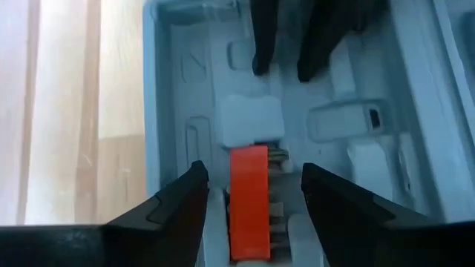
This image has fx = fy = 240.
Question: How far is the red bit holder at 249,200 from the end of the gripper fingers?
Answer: Around 1.2 cm, I'd say.

